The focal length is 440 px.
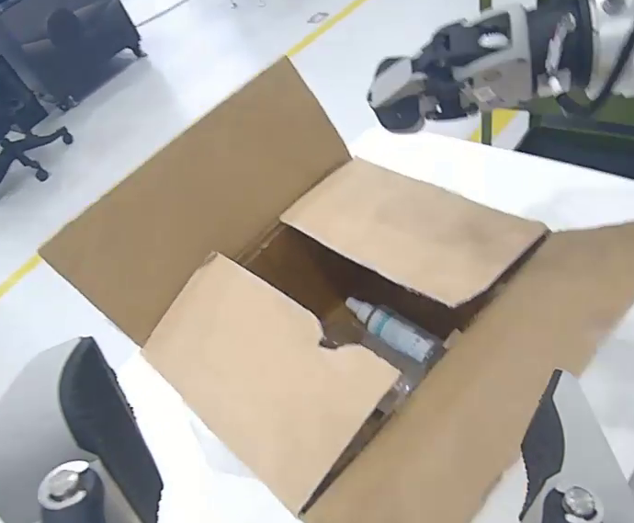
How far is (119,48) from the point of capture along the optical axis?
3.419m

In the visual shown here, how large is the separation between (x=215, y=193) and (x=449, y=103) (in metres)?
0.227

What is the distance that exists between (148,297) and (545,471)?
0.393 metres

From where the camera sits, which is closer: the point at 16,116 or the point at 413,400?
the point at 413,400

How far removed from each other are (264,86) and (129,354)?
1.274 m

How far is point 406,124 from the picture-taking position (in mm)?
380

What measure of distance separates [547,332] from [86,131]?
10.452ft

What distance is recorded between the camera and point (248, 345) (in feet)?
1.213

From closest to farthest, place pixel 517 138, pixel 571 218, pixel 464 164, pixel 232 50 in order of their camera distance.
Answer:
1. pixel 571 218
2. pixel 464 164
3. pixel 517 138
4. pixel 232 50

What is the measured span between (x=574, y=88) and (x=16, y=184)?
309.5 centimetres

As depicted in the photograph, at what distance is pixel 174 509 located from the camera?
1.483 feet

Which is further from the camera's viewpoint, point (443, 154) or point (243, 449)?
point (443, 154)

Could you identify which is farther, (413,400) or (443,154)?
(443,154)

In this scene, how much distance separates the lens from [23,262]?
2.093 metres

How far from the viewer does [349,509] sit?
238 mm

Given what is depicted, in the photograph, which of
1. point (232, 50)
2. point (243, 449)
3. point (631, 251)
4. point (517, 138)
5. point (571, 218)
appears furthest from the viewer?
point (232, 50)

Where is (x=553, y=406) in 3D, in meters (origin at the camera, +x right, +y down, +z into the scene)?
(0.058, 0.034, 0.100)

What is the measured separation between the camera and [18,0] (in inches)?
115.19

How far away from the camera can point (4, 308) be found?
189.3 cm

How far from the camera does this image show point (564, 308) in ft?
0.845

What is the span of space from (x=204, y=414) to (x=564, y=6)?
0.387 meters

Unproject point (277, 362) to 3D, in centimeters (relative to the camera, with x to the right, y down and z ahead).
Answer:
(-3.3, 8.1, 35.1)

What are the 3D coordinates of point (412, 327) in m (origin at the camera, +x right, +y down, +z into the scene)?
(0.105, 0.072, 0.478)
